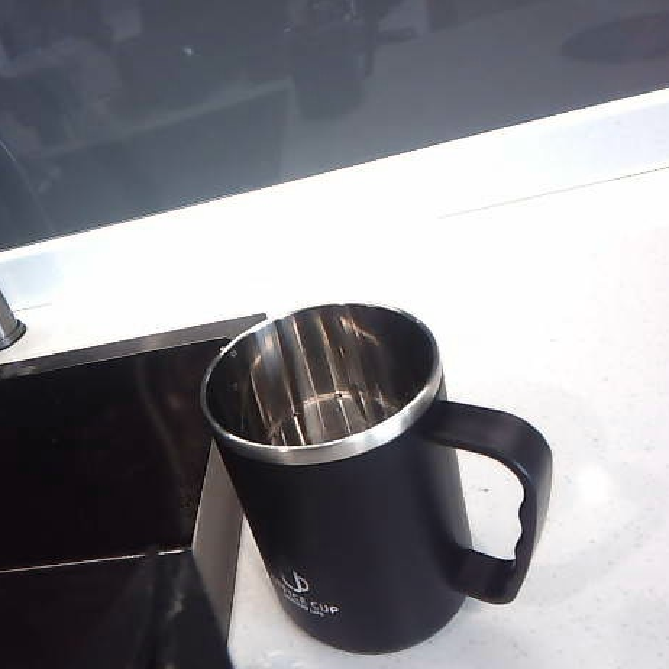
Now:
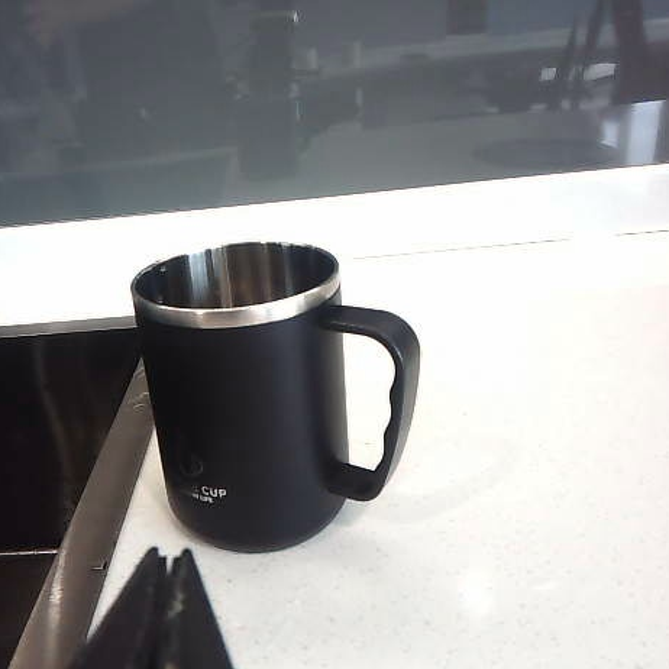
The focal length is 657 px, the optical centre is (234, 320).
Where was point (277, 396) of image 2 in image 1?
[385, 519]
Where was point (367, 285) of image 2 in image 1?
[459, 255]
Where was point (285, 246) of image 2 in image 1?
[371, 309]
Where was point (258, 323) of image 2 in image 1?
[357, 453]
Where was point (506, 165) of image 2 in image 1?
[611, 84]
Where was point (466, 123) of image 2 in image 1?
[560, 43]
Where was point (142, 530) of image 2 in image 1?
[254, 622]
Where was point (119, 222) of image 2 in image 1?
[180, 214]
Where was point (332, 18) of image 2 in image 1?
out of view
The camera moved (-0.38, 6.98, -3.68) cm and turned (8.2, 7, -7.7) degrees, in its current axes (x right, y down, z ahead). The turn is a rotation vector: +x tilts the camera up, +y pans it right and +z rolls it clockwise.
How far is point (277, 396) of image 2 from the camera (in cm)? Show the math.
In image 1: (385, 519)
Lens distortion: small
Corrected for the turn = (385, 519) rotated by (-8.2, -7, 7.7) degrees = (273, 636)
Disparity in y = 636 - 396 = 240 px
Pixels from centre = 636 - 320 = 316 px
Depth = (focal length * move down - pixels from centre * move ahead) / disparity = (657 * 6.98 - 316 * (-3.68)) / 240 = (4585.86 - (-1162.88)) / 240 = 5748.74 / 240 = 24.0 cm
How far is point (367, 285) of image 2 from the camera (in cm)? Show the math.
In image 1: (459, 255)
Lens distortion: small
Corrected for the turn = (459, 255) rotated by (-8.2, -7, 7.7) degrees = (373, 374)
Disparity in y = 374 - 285 = 89 px
Pixels from centre = 374 - 320 = 54 px
Depth = (focal length * move down - pixels from centre * move ahead) / disparity = (657 * 6.98 - 54 * (-3.68)) / 89 = (4585.86 - (-198.72)) / 89 = 4784.58 / 89 = 53.8 cm
